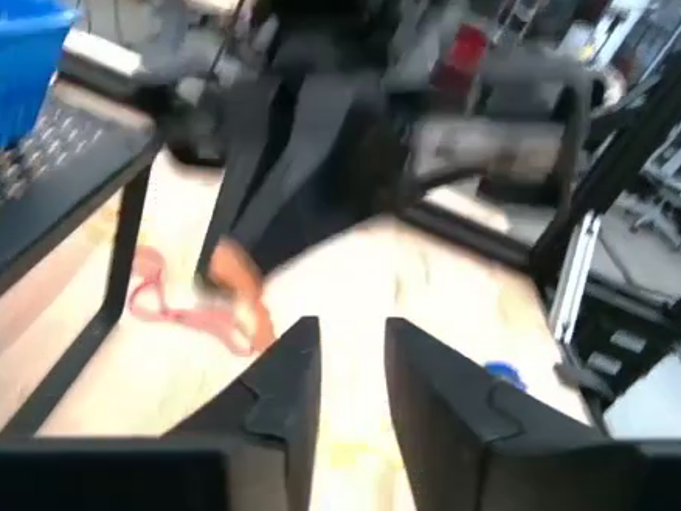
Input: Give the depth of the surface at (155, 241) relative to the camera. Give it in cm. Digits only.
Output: 41.7
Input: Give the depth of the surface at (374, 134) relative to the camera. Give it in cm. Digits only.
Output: 16.5
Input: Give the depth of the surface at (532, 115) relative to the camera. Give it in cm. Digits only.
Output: 16.3
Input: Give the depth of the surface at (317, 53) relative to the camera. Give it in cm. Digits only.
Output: 18.4
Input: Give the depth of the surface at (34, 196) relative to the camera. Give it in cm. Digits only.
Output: 19.0
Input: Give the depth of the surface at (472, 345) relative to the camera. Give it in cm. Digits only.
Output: 48.7
